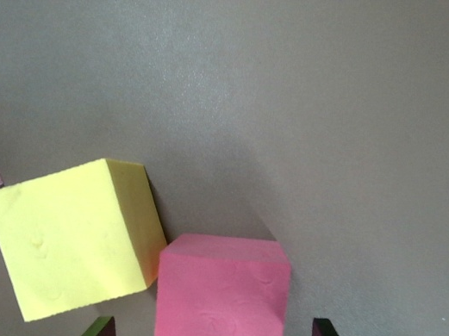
Question: Project the centers of the yellow block near 79,233 and the pink block near 223,286 onto the image's horizontal axis. Which end of the resulting interval, left or right, comes from the yellow block near 79,233?
Answer: Left

Question: A cursor meant for the pink block near 223,286 was placed on the yellow block near 79,233 by mistake. Which direction, as seen in this photo, corrects it: right or left?
Answer: Right

Question: Looking from the bottom of the picture upward, is the yellow block near 79,233 seen earlier than the pink block near 223,286?
Answer: No

Question: Turn the image a quarter turn counterclockwise. Which of the pink block near 223,286 or the yellow block near 79,233 would then be further right?
Answer: The pink block

